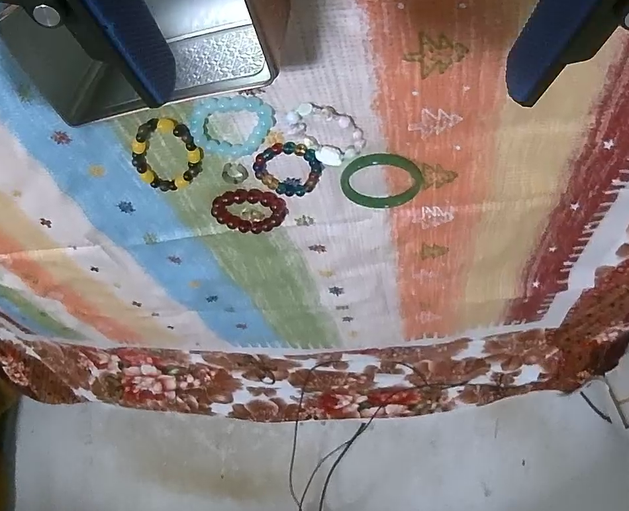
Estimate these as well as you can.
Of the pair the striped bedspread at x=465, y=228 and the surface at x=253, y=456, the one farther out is the surface at x=253, y=456.
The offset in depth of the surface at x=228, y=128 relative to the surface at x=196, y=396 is -73.8 centimeters.
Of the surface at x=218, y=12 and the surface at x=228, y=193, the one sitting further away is the surface at x=228, y=193.
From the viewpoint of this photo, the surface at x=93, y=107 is 21.6 centimeters away.
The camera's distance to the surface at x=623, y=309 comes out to 61.2 centimeters.
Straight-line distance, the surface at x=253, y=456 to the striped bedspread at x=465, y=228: 99.2 centimeters.
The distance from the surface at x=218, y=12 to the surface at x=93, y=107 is 9.8 centimeters.
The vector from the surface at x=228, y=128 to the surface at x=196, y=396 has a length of 92.4 centimeters.
